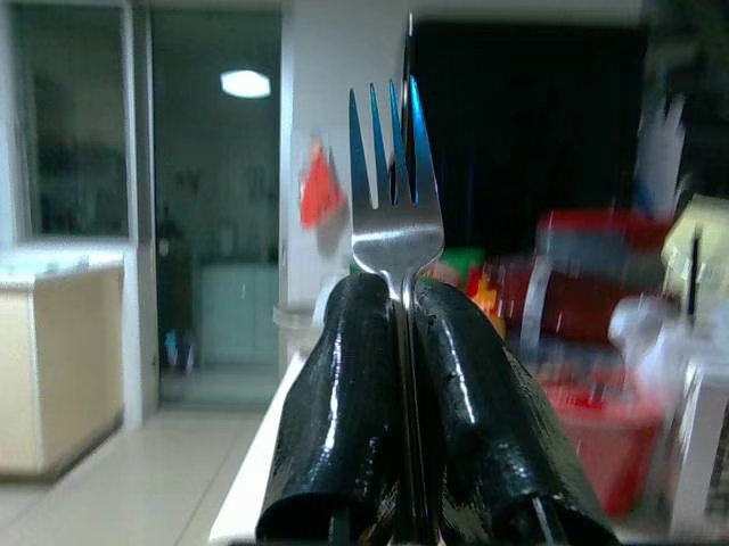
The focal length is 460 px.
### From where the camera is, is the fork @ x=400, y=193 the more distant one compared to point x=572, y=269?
No.

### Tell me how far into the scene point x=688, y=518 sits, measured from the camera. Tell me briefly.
The scene depth at point x=688, y=518 is 298 millimetres.

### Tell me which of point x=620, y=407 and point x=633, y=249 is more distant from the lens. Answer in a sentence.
Of point x=620, y=407 and point x=633, y=249, the one sitting further away is point x=633, y=249.

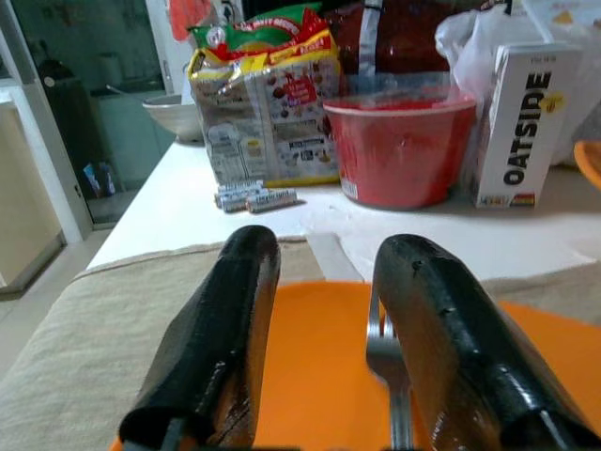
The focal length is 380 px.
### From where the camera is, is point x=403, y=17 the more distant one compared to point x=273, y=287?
Yes.

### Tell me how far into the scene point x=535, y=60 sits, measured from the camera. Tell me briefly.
The scene depth at point x=535, y=60 is 246 millimetres.

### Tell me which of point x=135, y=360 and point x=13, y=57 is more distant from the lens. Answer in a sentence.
Of point x=135, y=360 and point x=13, y=57, the one sitting further away is point x=13, y=57.

